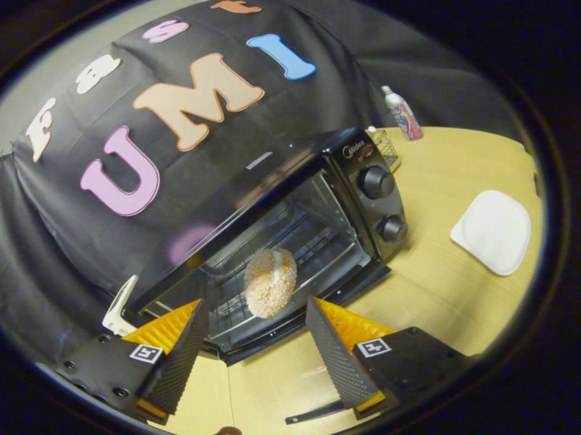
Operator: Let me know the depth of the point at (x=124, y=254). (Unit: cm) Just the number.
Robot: 53.8
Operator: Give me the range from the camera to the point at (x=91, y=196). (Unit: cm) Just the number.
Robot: 42.4
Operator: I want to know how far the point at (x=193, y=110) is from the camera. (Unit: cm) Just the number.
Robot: 47.7
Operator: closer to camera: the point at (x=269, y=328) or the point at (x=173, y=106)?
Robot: point at (x=269, y=328)
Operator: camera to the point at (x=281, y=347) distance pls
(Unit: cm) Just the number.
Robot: 21.1
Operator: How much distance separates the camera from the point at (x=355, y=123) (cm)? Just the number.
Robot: 69.0
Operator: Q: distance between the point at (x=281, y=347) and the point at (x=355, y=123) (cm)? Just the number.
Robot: 84.1
